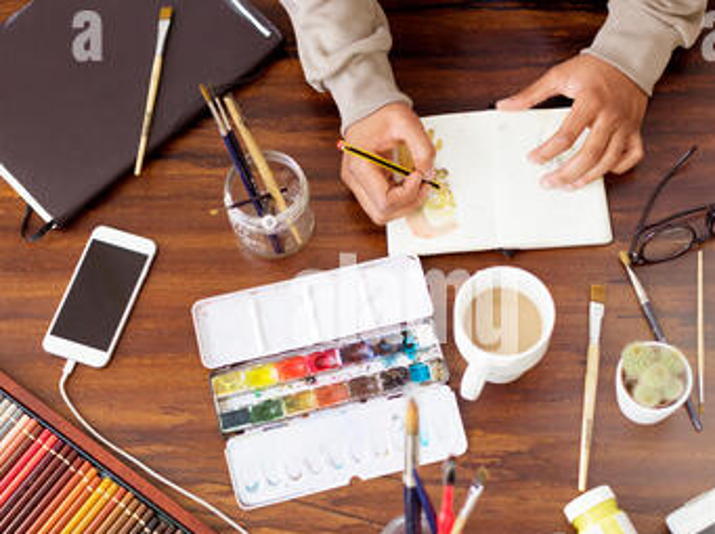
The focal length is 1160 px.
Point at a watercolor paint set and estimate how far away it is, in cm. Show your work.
Location: (326, 377)
Endpoints: (219, 417), (439, 340)
Apparent size = sqrt((439 - 219)^2 + (417 - 340)^2) = 233 px
Physical size ≈ 21.7 cm
Distance = focal length * physical size / apparent size = 1160 * 21.7 / 233 = 108.0 cm
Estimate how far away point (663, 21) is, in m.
1.143
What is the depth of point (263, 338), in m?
1.092
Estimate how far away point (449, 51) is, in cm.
119.5
